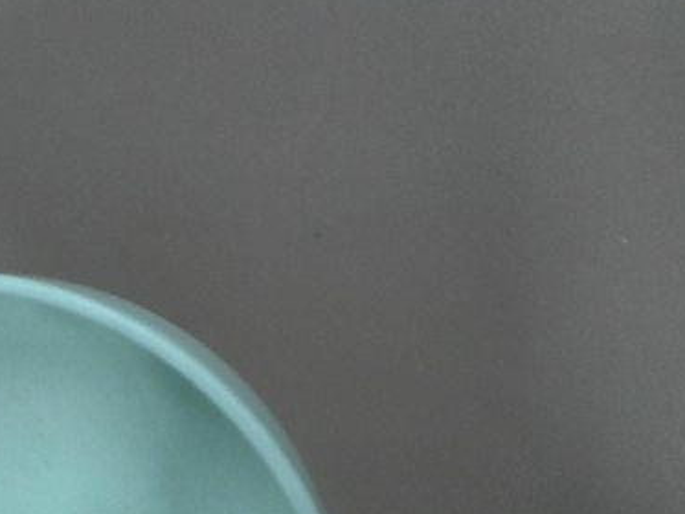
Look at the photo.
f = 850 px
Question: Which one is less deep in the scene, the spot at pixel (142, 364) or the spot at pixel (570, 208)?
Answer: Looks like the spot at pixel (142, 364).

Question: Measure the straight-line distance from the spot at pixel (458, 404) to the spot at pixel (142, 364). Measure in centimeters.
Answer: It comes to 12.5 centimeters.

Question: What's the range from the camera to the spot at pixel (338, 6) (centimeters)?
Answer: Approximately 28.1 centimeters.

